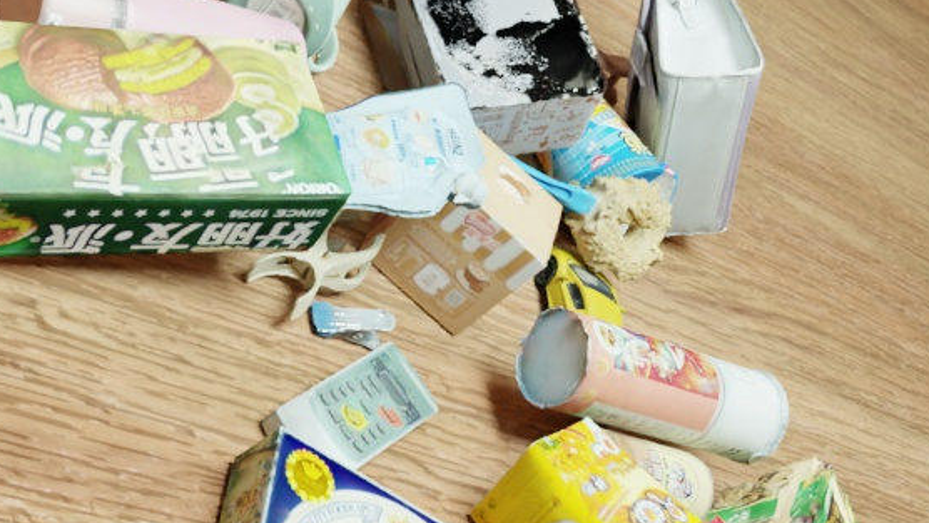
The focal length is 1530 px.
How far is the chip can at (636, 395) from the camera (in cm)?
107.2
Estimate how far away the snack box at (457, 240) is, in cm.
105.6
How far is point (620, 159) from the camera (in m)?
1.215
